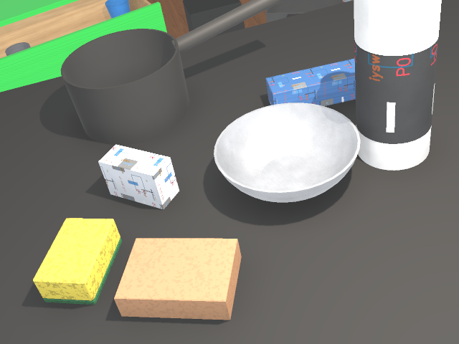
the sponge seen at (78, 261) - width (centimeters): 6.9
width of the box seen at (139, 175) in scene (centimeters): 6.4
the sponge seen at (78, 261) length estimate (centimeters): 9.8
